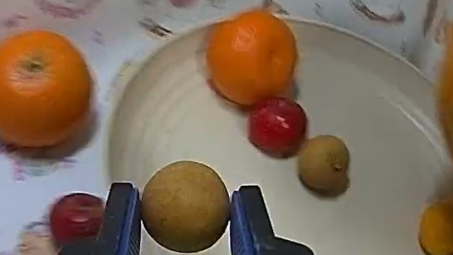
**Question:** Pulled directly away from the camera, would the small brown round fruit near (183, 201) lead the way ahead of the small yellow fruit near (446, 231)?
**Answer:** no

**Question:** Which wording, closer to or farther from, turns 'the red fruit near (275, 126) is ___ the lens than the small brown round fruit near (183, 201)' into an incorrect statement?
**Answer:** closer to

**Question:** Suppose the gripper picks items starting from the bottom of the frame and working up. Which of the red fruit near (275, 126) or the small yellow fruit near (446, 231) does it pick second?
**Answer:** the red fruit

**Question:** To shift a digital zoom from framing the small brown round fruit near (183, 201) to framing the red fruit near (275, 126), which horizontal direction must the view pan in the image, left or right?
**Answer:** right

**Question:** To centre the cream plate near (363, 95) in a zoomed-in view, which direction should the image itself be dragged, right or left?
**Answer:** left

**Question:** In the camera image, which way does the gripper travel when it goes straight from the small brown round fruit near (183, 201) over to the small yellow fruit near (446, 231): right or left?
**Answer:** right

